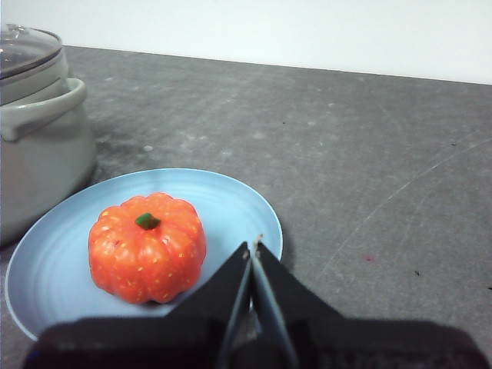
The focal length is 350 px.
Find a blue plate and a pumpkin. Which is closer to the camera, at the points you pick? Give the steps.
Blue plate: at (51, 290), depth: about 25.3 cm
Pumpkin: at (147, 249), depth: about 21.9 cm
Depths: 21.9 < 25.3
Closer: pumpkin
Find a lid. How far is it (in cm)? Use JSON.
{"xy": [44, 45], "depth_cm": 31.6}
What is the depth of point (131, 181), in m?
0.34
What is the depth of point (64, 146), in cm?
29.2
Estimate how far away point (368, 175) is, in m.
0.39
